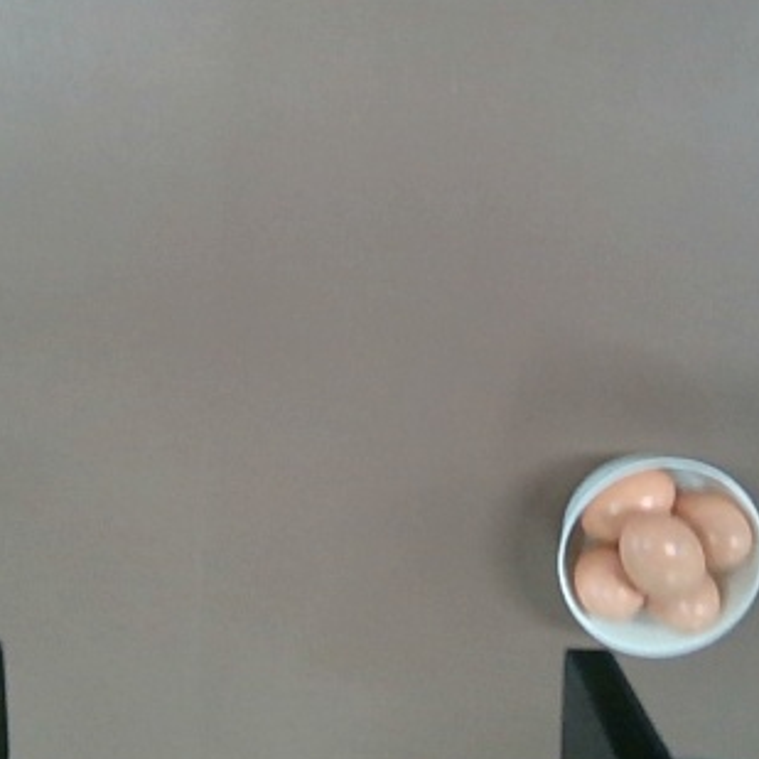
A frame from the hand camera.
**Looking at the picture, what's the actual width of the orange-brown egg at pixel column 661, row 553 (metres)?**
0.044 metres

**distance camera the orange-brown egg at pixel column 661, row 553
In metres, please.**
0.524 metres

